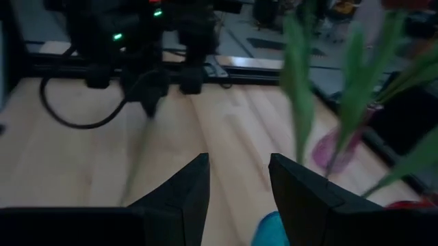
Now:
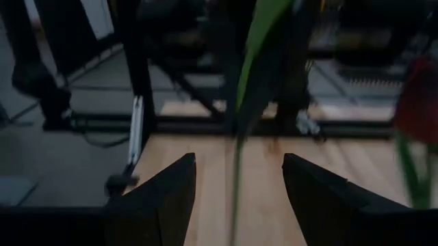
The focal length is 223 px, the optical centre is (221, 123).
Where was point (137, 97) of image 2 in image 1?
out of view
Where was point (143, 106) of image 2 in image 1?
[4, 35]
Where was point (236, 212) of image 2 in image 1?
[140, 152]
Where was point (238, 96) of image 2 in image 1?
moved
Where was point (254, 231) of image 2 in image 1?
[160, 168]
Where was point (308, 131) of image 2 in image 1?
[216, 75]
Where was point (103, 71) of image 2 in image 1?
out of view
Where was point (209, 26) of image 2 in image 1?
moved
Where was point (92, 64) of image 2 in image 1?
out of view
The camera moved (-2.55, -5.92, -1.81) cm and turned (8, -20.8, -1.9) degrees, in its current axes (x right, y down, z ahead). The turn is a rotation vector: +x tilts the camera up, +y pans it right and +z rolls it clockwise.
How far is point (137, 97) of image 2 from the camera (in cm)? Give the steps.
Match in image 1: out of view, so can't triangulate
Depth ~ 50.7 cm
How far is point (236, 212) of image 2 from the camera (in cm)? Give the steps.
Match in image 1: (140, 152)
Lens distortion: small
Corrected for the turn = (140, 152) rotated by (-8, 20.8, 1.9) degrees = (222, 181)
Shift in y = 181 - 212 = -31 px
Pixels from centre = 181 - 123 = 58 px
Depth = (focal length * move down - pixels from centre * move ahead) / shift = (223 * (-5.92) - 58 * (-1.81)) / (-31) = (-1320.16 - (-104.98)) / (-31) = -1215.18 / (-31) = 39.2 cm
